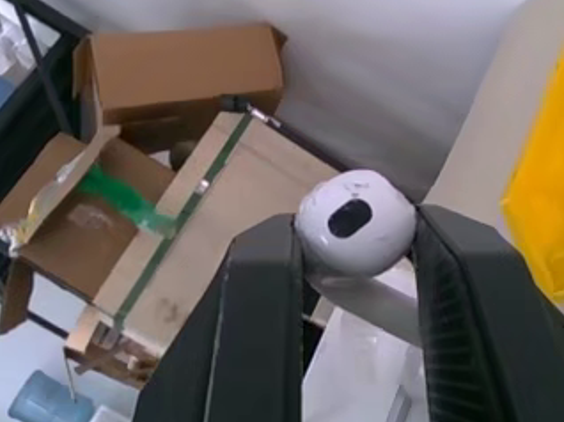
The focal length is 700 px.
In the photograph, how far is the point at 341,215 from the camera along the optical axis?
0.096 metres

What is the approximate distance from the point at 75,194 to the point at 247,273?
1082 mm

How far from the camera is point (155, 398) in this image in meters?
0.066

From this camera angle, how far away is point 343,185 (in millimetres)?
99

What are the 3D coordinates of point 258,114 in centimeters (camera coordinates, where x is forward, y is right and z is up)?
(116.8, -3.9, 16.2)

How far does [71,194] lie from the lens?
3.643ft

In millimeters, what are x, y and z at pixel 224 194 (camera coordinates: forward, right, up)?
(1136, -91, 28)

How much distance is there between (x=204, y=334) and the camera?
0.072 metres

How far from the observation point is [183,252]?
1.107 meters

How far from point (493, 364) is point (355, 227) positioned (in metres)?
0.035

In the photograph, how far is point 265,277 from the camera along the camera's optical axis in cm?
7.6

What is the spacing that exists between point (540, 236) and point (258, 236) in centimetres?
33.9

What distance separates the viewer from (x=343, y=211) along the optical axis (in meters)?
0.096

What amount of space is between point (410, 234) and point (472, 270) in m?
0.022

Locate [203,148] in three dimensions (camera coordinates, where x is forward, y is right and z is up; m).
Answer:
(1.142, -0.126, 0.103)

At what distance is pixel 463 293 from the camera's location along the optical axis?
0.073 metres
